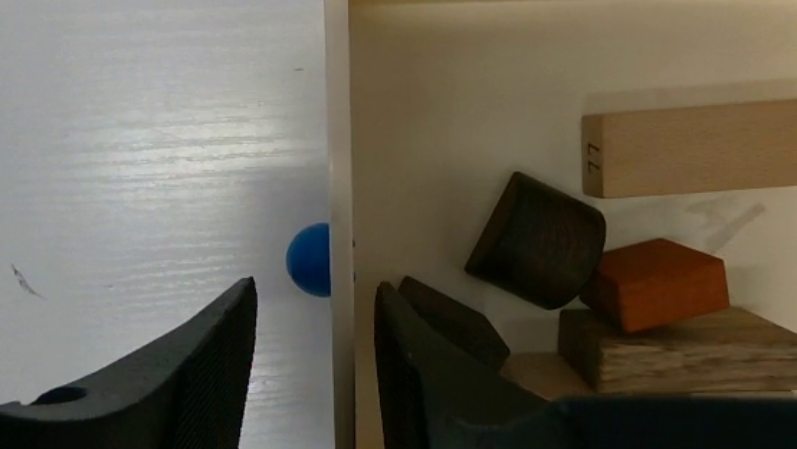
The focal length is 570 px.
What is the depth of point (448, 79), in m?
0.171
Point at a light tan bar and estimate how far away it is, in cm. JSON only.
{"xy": [697, 150], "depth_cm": 15.9}
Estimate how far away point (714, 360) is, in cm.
15.3
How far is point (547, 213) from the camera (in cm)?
16.2
